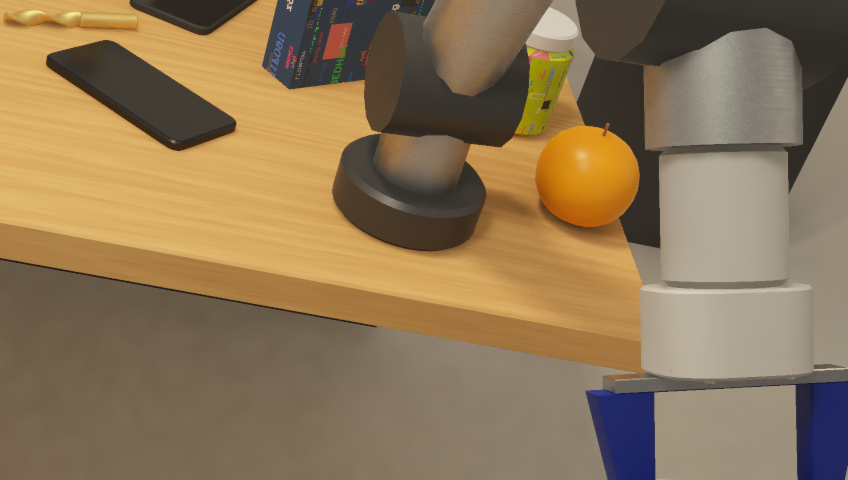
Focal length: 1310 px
How far into the scene is the phone seen at [141, 94], counting from the camera?
a. 38.2 in
b. 67.6 in
c. 12.2 in
d. 21.5 in
a
Looking at this photo, what's the depth of the spot at [4, 407]?
a. 303.0 in
b. 661.0 in
c. 138.9 in
d. 63.7 in
d
Could you estimate how far the spot at [527, 44] is from the camera?
a. 5.3 in
b. 41.6 in
c. 10.5 in
d. 20.9 in
b
Of the spot at [449, 223] and the spot at [845, 459], which one is farther from the camera?
a. the spot at [845, 459]
b. the spot at [449, 223]
b
Find the depth of the spot at [342, 372].
a. 144.3 in
b. 73.2 in
c. 560.0 in
d. 284.2 in
b
Estimate depth: the spot at [63, 66].
a. 18.1 in
b. 38.2 in
c. 26.3 in
b
Camera-to-spot at [354, 125] range?
a. 41.0 in
b. 26.2 in
a
